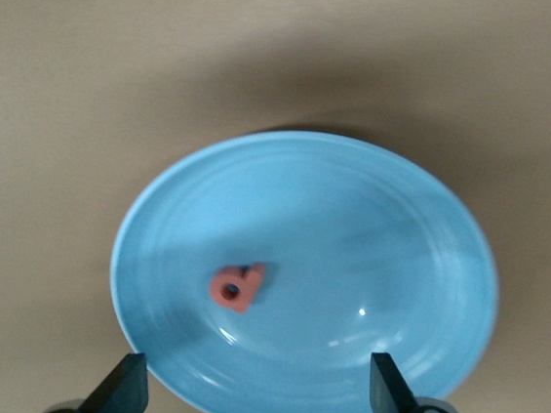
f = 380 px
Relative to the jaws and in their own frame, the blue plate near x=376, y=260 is 2 in to the right, 1 in up and 1 in forward.
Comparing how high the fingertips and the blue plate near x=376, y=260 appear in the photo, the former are lower.
